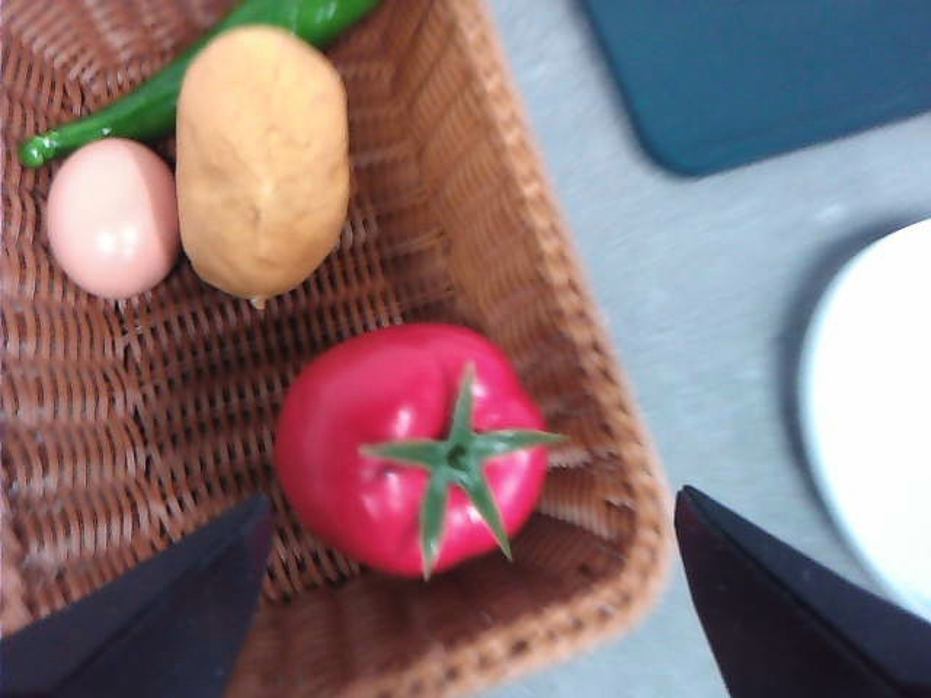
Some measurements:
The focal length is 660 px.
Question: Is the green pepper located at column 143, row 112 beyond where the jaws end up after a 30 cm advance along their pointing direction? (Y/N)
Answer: N

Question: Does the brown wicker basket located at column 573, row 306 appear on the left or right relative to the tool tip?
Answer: right

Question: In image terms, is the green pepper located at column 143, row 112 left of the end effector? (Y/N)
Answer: Y

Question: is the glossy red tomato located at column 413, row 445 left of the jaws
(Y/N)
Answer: Y

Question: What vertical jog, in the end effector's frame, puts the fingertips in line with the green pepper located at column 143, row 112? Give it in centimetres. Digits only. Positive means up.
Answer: 6.7

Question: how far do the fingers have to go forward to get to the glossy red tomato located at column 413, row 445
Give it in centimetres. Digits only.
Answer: 5.6

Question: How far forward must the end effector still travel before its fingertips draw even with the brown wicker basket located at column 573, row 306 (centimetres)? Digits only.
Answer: 10.4

